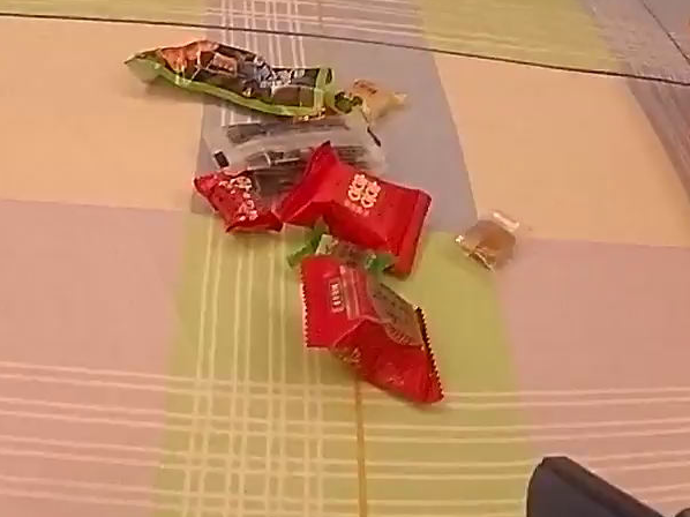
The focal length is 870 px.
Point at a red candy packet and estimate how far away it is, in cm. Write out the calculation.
Location: (361, 209)
Edge pixels: (298, 181), (420, 236)
Span in pixels = √((420 − 298)² + (236 − 181)²) = 134 px
Real span ≈ 6.4 cm
Depth = focal length × real span ÷ span in pixels = 870 × 6.4 ÷ 134 = 41.6 cm
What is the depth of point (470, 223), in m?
0.428
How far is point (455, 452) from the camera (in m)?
0.328
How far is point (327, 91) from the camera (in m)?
0.457
